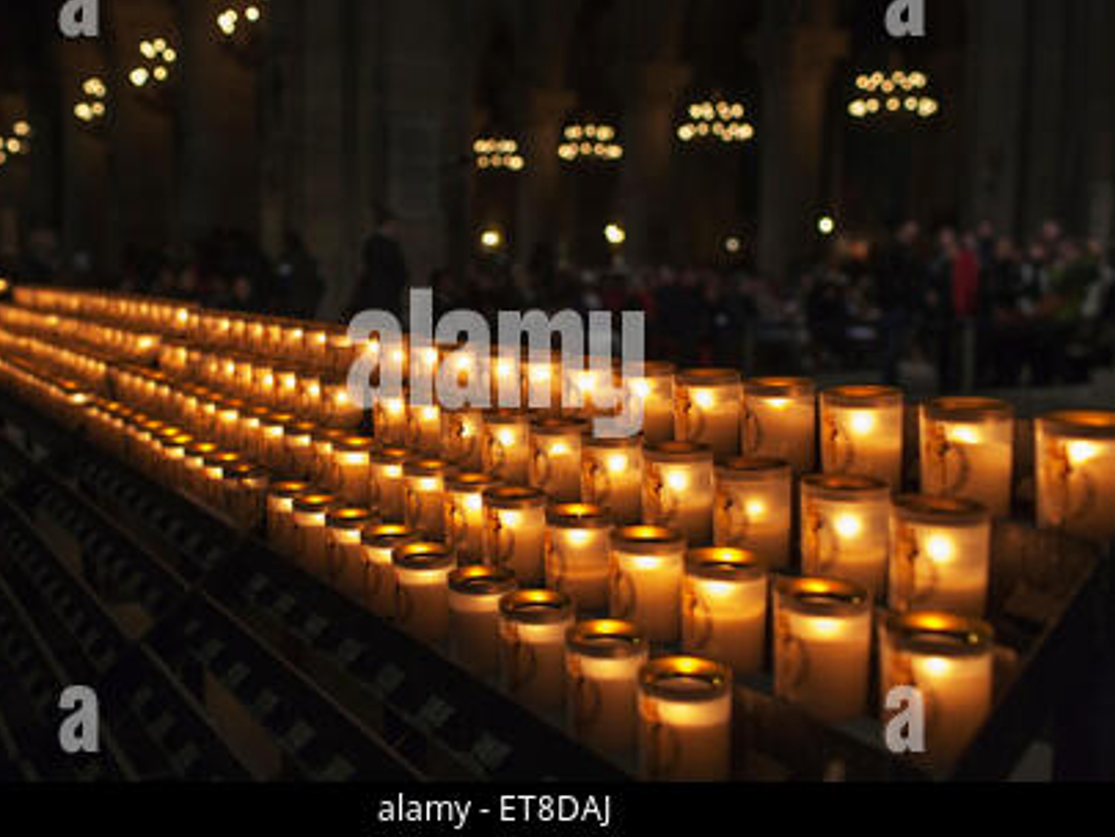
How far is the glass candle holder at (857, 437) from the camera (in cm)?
228.5
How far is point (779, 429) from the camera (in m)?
2.494
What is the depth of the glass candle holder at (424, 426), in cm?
338.5
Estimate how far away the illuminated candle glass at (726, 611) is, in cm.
204.3
